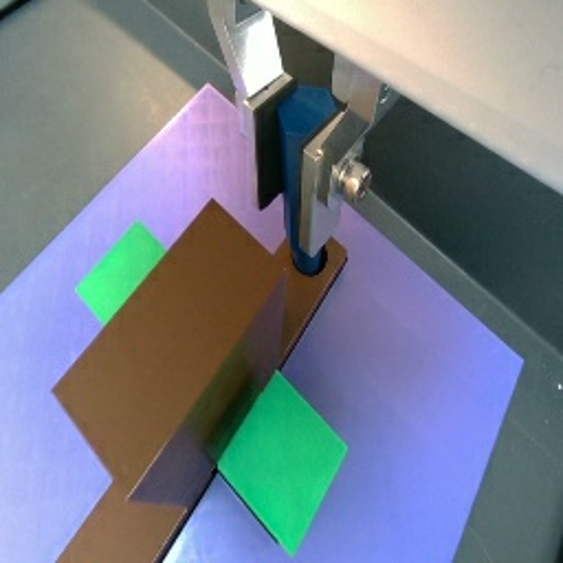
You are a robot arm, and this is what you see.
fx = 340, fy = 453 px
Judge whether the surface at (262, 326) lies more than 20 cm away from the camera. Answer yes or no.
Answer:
No.
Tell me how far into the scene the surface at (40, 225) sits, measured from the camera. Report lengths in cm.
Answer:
25.0 cm.
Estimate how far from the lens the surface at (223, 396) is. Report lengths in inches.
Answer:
3.8 in.
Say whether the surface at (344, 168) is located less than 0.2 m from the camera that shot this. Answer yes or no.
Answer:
Yes.
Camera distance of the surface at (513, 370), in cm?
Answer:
17.7 cm.
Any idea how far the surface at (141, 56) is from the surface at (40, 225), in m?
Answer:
0.148 m.
